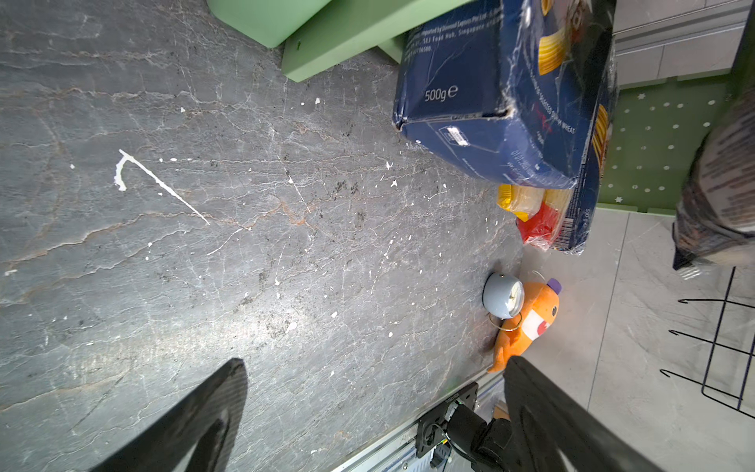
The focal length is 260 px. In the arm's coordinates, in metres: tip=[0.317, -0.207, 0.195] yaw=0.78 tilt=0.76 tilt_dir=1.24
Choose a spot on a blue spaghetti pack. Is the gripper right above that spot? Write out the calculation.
Blue spaghetti pack: at (504, 64)
Going straight down, the gripper lands at: (236, 259)
Offset right in the picture ≈ 0.061 m
Offset up in the picture ≈ 0.109 m
Picture right, in the arm's axes = (cos(yaw), sin(yaw)) = (cos(0.78), sin(0.78)) = (0.711, 0.703)
Picture up, in the arm's axes = (-sin(yaw), cos(yaw)) = (-0.703, 0.711)
Move = offset right * picture right + offset up * picture up = 0.061 * (0.711, 0.703) + 0.109 * (-0.703, 0.711) = (-0.033, 0.120) m
Goal = tip + move = (0.317, -0.207) + (-0.033, 0.120) = (0.284, -0.087) m
Length of the move = sqrt((-0.033)^2 + 0.120^2) = 0.124 m
Lined up (within 0.02 m)? 0.124 >= 0.02, so no
